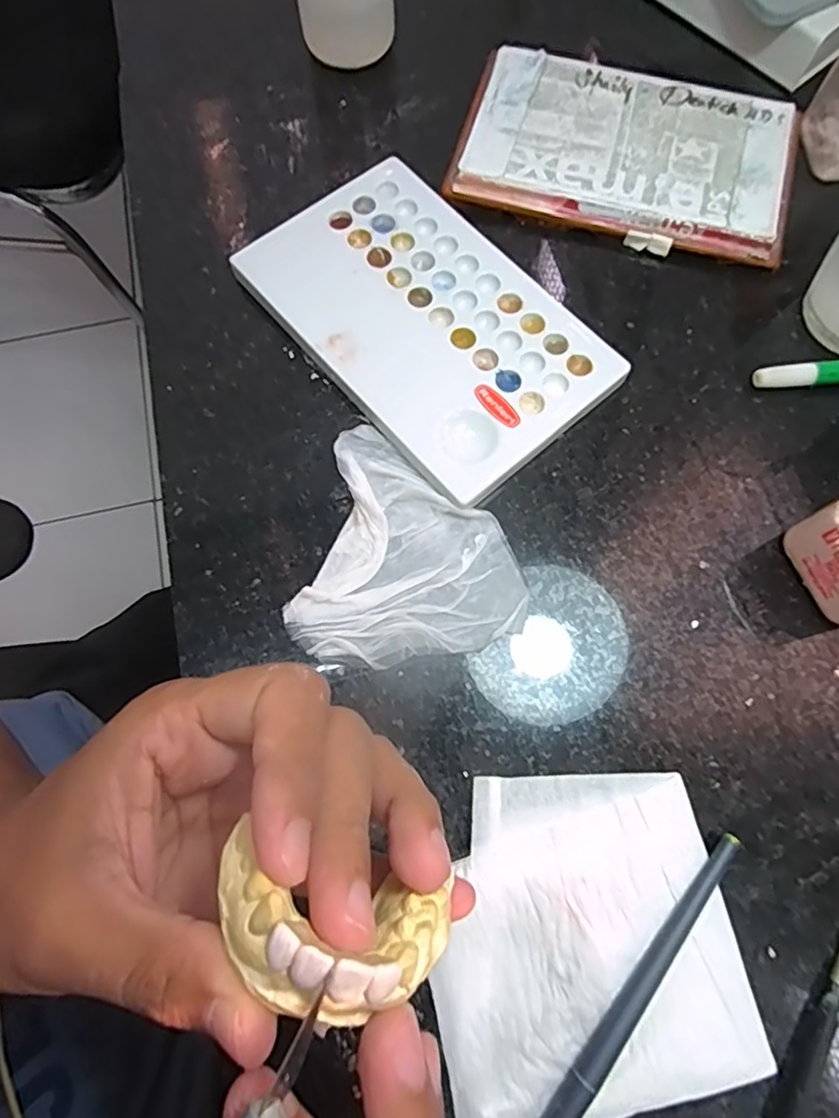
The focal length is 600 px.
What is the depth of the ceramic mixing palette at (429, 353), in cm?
25.7
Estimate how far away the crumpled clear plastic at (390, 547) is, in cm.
22.7
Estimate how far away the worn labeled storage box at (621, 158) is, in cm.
28.2
